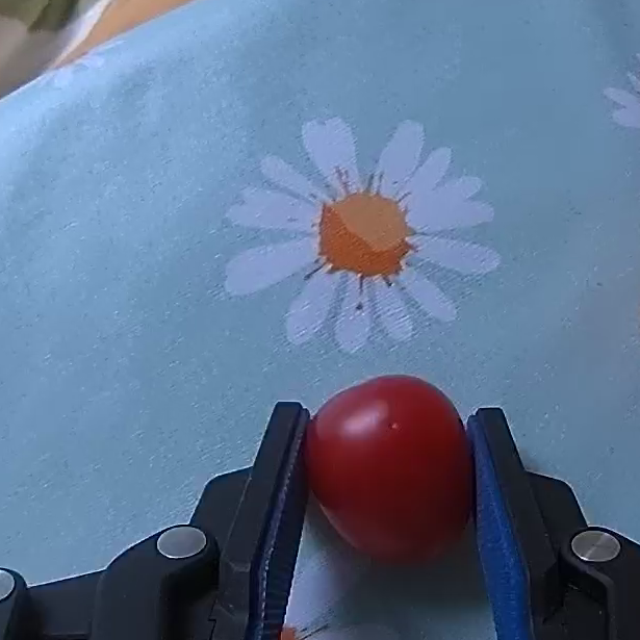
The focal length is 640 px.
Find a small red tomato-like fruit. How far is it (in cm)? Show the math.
Pixel: (388, 468)
Edge pixels: (310, 486), (471, 453)
Span in pixels = sqrt((471 - 310)^2 + (486 - 453)^2) = 164 px
Physical span ≈ 2.8 cm
Distance = focal length * physical span / span in pixels = 640 * 2.8 / 164 = 10.9 cm
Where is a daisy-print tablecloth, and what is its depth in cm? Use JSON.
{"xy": [146, 353], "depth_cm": 13.3}
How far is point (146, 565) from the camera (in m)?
0.071
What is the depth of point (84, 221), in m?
0.144
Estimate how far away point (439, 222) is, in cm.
14.9
